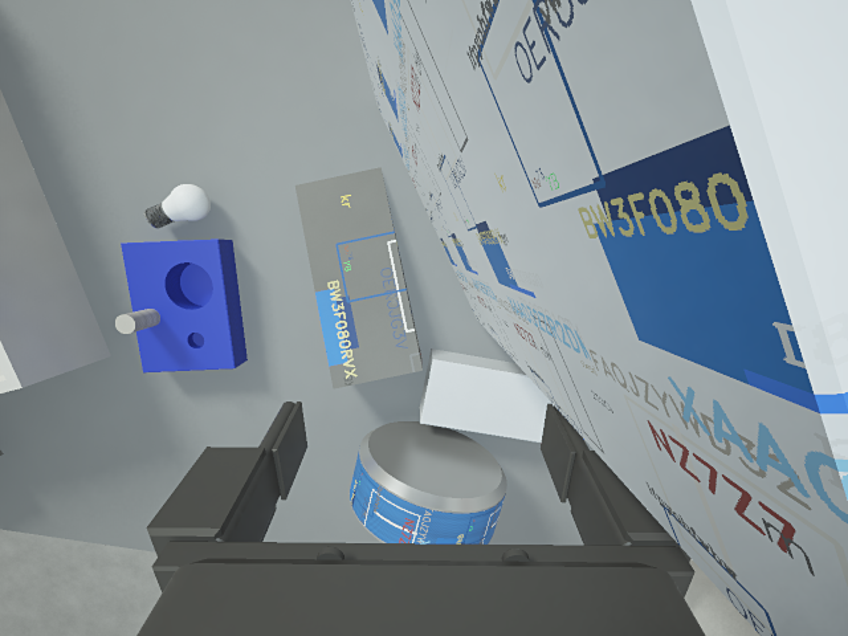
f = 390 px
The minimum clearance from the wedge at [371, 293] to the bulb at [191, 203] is 0.049m.
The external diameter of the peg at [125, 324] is 0.011m.
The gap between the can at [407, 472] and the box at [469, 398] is 0.008m.
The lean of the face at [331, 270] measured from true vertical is 76°.
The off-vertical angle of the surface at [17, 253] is 0°.
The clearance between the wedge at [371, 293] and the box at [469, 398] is 0.005m.
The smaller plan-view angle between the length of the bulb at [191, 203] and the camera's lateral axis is 22°.
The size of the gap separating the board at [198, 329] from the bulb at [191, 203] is 0.008m.
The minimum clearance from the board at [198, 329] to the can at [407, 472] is 0.088m.
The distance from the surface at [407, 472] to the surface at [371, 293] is 0.100m.
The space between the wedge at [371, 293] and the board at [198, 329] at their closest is 0.045m.
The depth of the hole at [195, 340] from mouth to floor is 0.006m.
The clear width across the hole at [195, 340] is 0.010m.
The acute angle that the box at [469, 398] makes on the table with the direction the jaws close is 10°.
